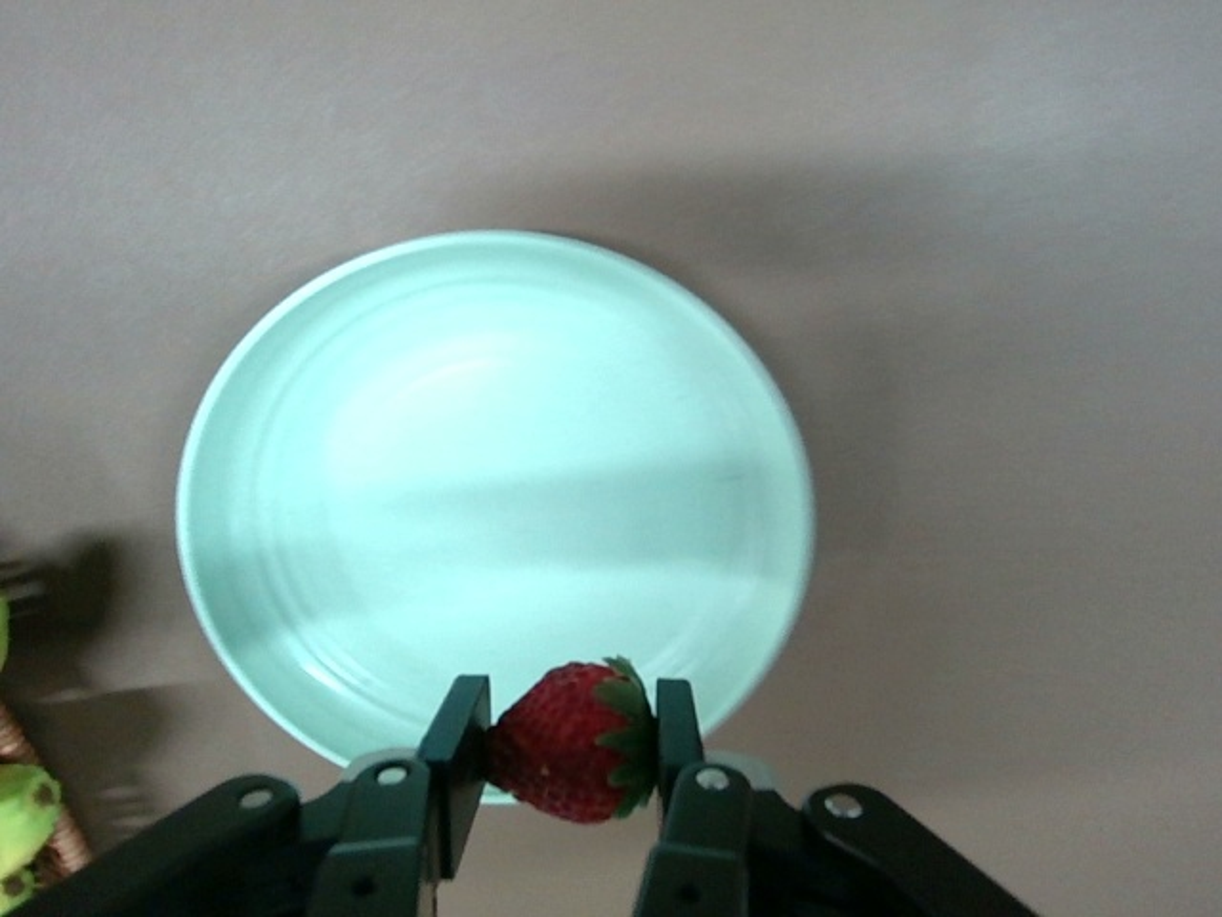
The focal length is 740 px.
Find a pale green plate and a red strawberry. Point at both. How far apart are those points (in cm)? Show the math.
Pale green plate: pixel (489, 453), depth ~ 24.6 cm
Red strawberry: pixel (575, 746), depth ~ 13.3 cm
Difference across the image ~ 6.5 cm
Depth difference = 24.6 - 13.3 = 11.3 cm
Distance = sqrt(difference across the image**2 + depth difference**2) = sqrt(6.5**2 + 11.3**2) = 13.0 cm
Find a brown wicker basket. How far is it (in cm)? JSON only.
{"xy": [65, 854], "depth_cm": 25.0}
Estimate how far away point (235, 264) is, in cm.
22.4
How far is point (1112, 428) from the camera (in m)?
0.267
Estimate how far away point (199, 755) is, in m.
0.280
